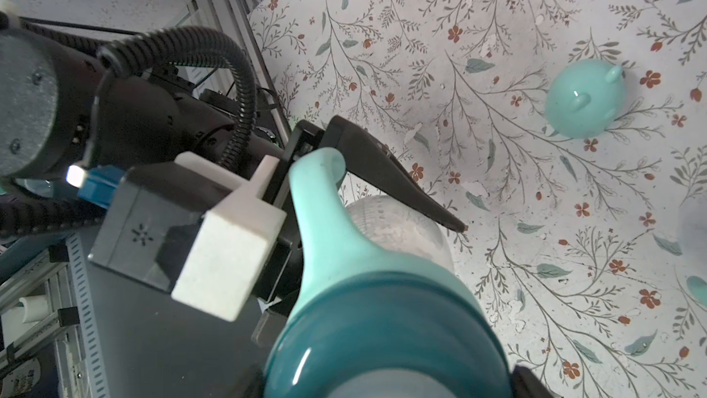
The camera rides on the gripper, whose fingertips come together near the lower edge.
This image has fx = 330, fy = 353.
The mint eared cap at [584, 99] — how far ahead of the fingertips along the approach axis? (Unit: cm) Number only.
24.6
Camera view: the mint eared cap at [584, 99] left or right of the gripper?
right
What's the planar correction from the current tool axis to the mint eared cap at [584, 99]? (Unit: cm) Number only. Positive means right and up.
[17.7, 3.0]
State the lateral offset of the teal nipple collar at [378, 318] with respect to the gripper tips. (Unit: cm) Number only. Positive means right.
-0.3
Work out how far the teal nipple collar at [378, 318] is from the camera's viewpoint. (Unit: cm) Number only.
7.8
